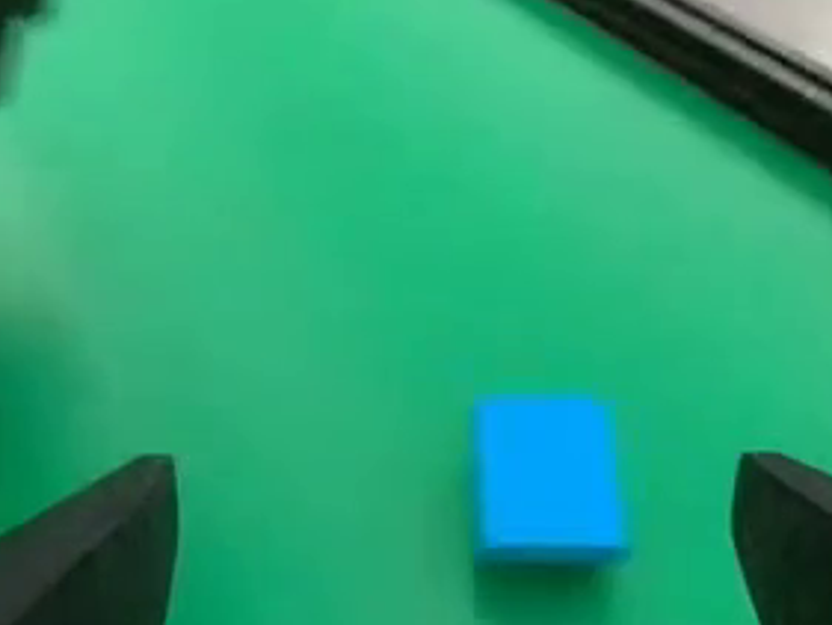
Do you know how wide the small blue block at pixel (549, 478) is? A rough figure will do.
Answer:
About 3 cm
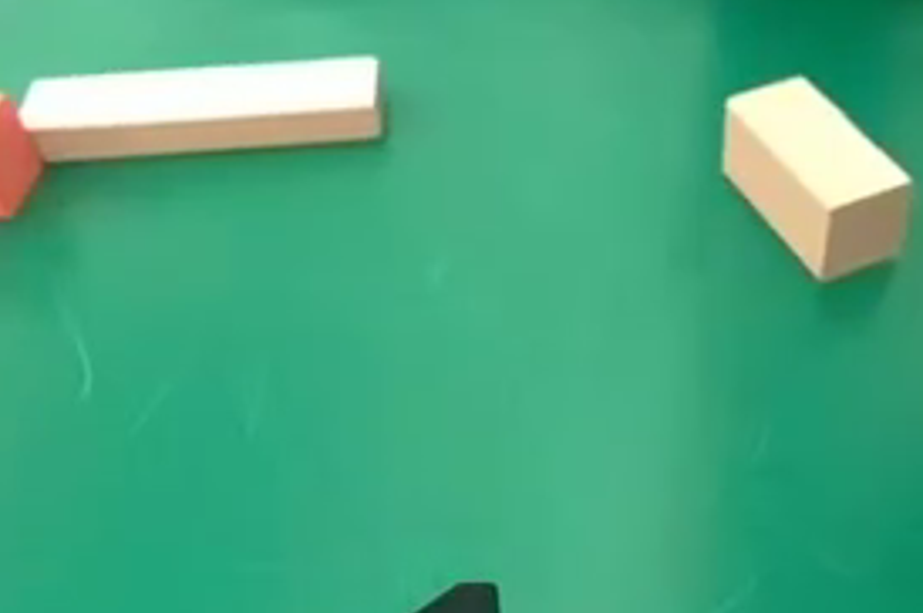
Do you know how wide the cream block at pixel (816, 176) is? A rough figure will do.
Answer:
About 4 cm
